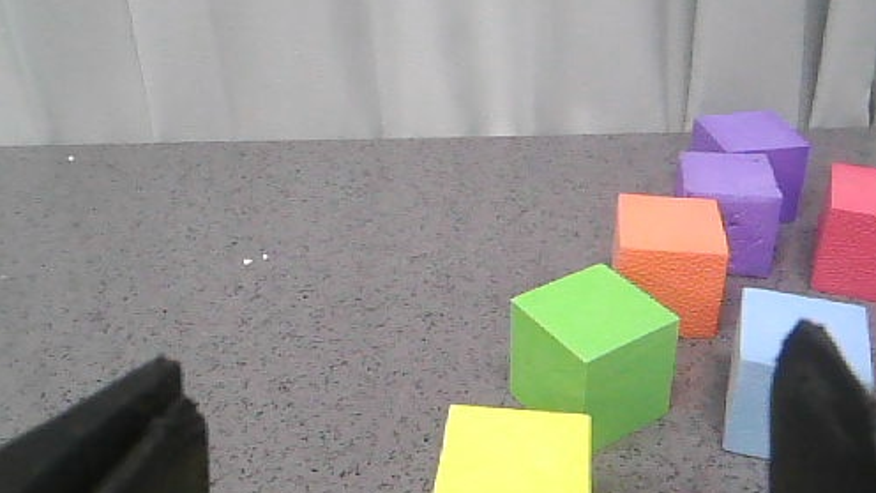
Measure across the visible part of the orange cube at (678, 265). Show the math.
Physical size ≈ 6.2 cm
Opposite edges: (614, 262), (727, 269)
Size in pixels = sqrt((727 - 614)^2 + (269 - 262)^2) = 113 px
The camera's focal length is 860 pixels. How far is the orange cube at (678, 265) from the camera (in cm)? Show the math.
Distance from the camera = focal length * physical size / size in pixels = 860 * 6.2 / 113 = 47.2 cm
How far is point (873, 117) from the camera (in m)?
0.77
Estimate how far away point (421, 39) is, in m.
0.70
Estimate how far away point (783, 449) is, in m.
0.10
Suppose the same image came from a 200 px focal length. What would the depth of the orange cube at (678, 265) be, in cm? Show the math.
Distance from the camera = focal length * physical size / size in pixels = 200 * 6.2 / 113 = 11.0 cm
